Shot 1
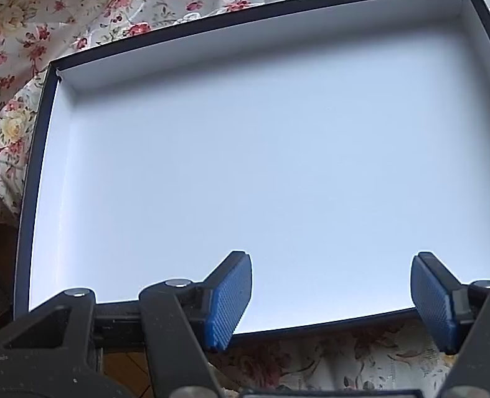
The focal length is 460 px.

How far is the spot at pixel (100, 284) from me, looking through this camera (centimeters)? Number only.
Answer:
29
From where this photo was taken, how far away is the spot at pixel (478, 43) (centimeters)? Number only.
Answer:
27
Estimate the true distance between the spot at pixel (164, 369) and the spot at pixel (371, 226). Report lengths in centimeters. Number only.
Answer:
21
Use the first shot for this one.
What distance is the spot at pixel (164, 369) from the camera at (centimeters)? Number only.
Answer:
7
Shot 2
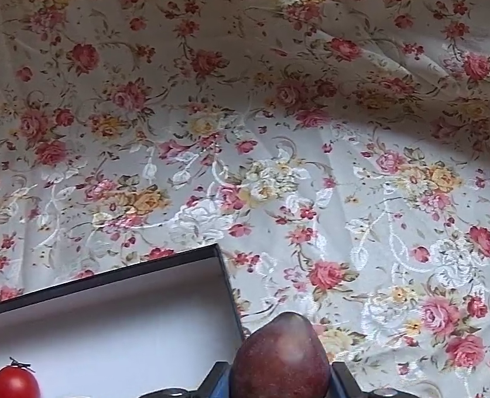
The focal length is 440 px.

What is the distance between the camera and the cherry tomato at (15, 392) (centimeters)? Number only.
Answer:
22
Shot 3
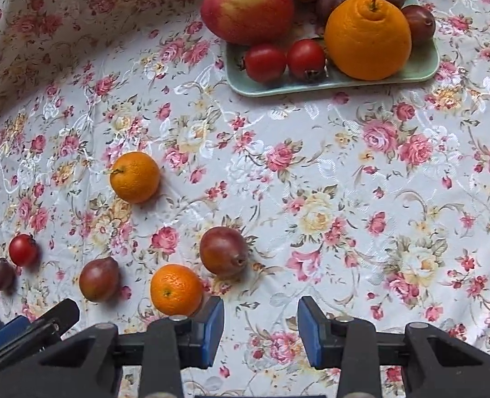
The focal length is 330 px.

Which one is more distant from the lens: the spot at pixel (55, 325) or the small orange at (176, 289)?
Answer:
small orange at (176, 289)
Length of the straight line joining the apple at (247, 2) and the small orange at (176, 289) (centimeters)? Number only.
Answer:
22
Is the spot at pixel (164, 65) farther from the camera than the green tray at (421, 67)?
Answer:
yes
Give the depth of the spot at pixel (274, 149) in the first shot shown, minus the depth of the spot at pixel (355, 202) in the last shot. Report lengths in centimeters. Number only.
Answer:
5
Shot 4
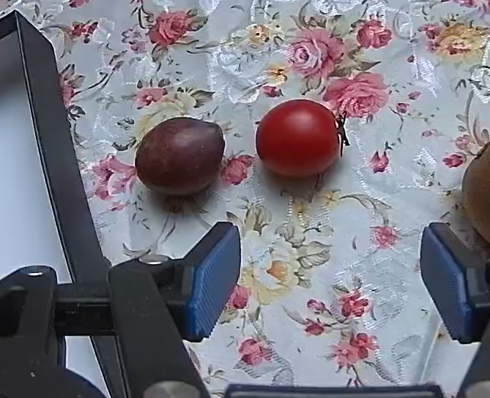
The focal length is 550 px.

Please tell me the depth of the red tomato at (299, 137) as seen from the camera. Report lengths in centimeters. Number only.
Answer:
22
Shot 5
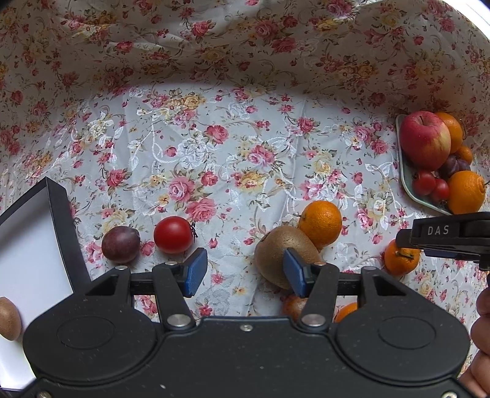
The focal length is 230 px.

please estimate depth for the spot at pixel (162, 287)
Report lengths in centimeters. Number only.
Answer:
8
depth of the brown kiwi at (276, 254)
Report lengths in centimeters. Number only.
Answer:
17
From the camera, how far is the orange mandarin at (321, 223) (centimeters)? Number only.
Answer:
18
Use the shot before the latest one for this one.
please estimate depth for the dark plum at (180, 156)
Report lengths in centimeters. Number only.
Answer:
23
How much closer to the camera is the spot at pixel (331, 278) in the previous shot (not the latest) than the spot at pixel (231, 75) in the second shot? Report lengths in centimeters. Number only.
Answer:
15
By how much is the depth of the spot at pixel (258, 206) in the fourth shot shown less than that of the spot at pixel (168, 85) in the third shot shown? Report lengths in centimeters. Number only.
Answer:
6
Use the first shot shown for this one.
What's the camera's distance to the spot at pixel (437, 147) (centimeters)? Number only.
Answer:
27
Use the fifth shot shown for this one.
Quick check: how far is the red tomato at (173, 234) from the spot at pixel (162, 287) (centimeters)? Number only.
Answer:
11
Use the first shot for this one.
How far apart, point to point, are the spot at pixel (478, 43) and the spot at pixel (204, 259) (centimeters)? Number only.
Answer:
23
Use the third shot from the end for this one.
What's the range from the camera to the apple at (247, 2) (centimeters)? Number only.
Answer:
22
